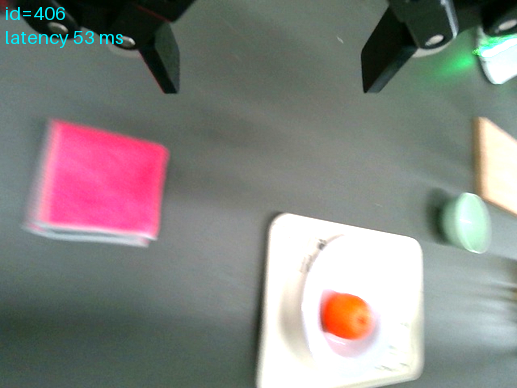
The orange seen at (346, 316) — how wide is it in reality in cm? About 8 centimeters.
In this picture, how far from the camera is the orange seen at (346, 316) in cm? About 46 centimeters.
